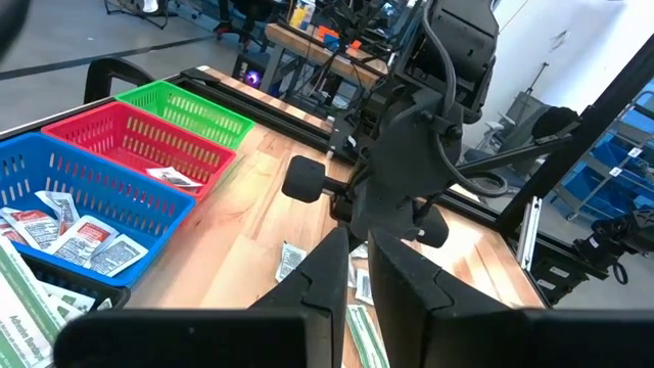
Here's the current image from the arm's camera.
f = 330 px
<question>What's the as-the-crow-flies distance from the spot at pixel (42, 57) to the spot at pixel (353, 174)? (Unit: centimetres)</question>
<answer>~266 cm</answer>
<question>What's the as-the-crow-flies distance from the spot at pixel (406, 56) to the spot at pixel (467, 230)? (Unit: centimetres)</question>
<answer>~48 cm</answer>
<question>What's the as-the-crow-flies distance from the spot at pixel (543, 242) to the spot at pixel (362, 318)? (Unit: centimetres)</question>
<answer>~58 cm</answer>
<question>Less than 44 cm between the lens and the spot at pixel (362, 318)? Return a boolean.</question>
<answer>true</answer>
<question>I'm trying to figure out if the spot at pixel (406, 56) or the spot at pixel (543, 242) is closer to the camera. Which?</question>
<answer>the spot at pixel (406, 56)</answer>
<question>Which one is less deep in the scene, the spot at pixel (42, 57) or the spot at pixel (353, 174)?</question>
<answer>the spot at pixel (353, 174)</answer>
